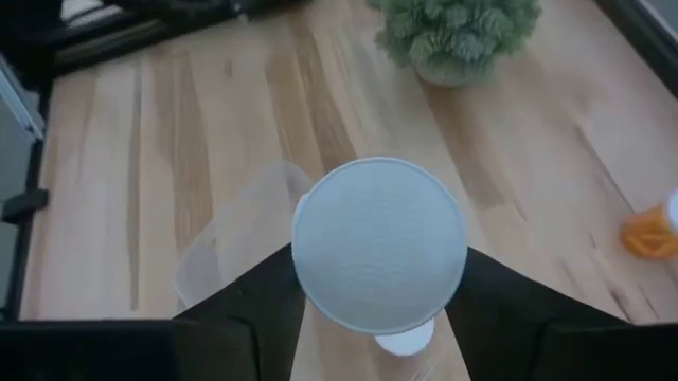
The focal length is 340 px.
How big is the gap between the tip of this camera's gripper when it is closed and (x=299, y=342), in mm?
239

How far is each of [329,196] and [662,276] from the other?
1.122ft

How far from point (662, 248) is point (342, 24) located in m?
0.42

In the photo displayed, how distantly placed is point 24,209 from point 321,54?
418 mm

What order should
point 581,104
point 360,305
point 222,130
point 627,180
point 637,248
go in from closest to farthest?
point 360,305 < point 637,248 < point 627,180 < point 581,104 < point 222,130

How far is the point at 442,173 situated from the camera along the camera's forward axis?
0.35 m

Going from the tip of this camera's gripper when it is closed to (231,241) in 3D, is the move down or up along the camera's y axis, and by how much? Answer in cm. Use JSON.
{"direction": "down", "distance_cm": 3.3}

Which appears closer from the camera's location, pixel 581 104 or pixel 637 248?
pixel 637 248

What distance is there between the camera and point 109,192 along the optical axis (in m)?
0.41

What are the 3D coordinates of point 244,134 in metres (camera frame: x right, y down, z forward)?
(-0.115, -0.070, 0.413)

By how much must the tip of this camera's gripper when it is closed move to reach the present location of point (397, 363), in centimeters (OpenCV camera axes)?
(3.9, 12.8, 18.3)

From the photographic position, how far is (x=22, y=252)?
403 mm

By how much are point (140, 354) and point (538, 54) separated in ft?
1.52

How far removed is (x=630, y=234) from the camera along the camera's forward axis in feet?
0.96

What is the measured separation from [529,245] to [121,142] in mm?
489

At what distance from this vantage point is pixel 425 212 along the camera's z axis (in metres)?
0.09

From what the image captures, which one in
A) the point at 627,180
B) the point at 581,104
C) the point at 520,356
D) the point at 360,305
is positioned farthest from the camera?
the point at 581,104

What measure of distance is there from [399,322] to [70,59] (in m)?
0.64

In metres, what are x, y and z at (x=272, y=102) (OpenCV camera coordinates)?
(-0.083, -0.112, 0.426)

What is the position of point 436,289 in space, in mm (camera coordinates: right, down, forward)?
(24, 24, 84)

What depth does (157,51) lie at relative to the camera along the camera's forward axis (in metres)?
0.50

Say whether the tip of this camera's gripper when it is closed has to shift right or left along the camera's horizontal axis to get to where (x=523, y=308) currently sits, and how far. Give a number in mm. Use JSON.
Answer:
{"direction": "right", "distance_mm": 23}

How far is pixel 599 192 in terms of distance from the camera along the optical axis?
1.042 ft

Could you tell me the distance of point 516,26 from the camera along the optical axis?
0.968ft

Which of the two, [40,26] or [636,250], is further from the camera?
[40,26]

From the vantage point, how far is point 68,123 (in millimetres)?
475

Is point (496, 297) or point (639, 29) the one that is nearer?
point (496, 297)
